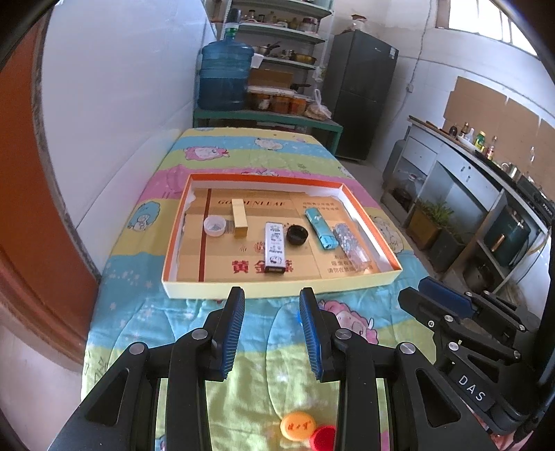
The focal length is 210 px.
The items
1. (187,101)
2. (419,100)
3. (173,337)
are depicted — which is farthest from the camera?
(419,100)

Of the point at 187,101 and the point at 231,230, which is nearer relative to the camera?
the point at 231,230

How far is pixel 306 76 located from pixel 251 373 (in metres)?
2.528

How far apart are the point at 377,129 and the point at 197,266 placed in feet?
8.487

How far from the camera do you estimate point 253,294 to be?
8.86 inches

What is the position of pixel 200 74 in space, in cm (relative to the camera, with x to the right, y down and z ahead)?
(-36.1, -80.8, 78.1)

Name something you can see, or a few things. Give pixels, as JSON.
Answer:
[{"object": "orange cap", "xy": [298, 425]}]

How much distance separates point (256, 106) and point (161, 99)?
0.732 metres

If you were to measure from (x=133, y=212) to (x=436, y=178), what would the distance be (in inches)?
62.36

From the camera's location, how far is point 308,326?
0.089 meters

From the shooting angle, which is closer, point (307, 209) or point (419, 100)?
point (307, 209)

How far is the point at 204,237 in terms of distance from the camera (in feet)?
0.919

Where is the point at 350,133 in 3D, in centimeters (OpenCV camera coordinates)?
(81.9, -111.6, 196.4)

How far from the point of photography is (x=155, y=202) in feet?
1.058

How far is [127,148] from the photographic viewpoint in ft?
0.876

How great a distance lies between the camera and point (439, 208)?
1.129 metres

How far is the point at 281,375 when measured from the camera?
175 mm

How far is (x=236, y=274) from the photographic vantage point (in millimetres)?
251
